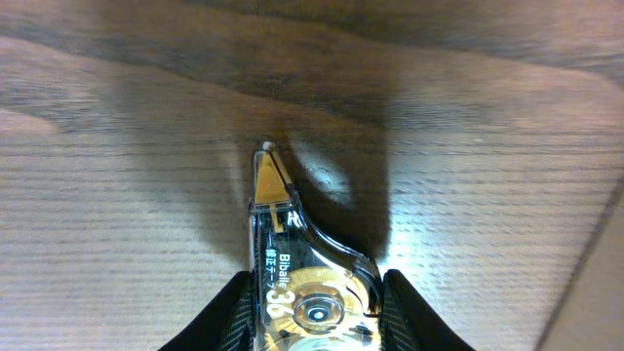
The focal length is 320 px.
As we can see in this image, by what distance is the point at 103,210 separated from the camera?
8.6 centimetres

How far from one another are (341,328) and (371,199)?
0.036 m

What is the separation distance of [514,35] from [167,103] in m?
0.079

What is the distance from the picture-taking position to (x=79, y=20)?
2.49 inches

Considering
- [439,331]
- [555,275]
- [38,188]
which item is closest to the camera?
[439,331]

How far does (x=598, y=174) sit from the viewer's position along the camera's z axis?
8.7 cm

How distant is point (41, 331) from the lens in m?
0.111

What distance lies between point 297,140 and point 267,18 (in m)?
0.028

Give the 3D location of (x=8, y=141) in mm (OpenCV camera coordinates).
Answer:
(-74, -8, 75)

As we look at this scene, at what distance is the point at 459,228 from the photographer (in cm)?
9.5

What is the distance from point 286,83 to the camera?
0.071 meters

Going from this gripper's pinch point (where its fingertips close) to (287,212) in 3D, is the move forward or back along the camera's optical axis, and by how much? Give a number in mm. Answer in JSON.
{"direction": "back", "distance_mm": 18}

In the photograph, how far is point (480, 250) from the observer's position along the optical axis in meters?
0.099

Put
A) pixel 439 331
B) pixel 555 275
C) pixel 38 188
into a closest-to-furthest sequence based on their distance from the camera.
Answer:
pixel 439 331
pixel 38 188
pixel 555 275

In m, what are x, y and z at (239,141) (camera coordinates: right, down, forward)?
(-0.018, -0.008, 0.078)

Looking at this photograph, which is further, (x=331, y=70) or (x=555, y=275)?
(x=555, y=275)

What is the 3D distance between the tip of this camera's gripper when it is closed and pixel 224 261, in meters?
0.028

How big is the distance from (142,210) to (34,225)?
32 millimetres

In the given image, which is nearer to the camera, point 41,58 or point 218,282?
point 41,58

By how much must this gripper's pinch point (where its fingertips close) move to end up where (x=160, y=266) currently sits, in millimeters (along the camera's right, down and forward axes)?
(-47, -6, 2)

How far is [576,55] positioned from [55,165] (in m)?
0.127

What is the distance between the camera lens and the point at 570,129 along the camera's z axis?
0.262ft

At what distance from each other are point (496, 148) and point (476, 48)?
0.027 metres

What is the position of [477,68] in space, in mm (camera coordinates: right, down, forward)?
(37, -24, 71)

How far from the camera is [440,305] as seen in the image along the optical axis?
0.112 m

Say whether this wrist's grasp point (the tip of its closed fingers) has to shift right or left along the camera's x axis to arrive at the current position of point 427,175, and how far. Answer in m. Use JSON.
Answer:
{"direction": "right", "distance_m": 0.031}
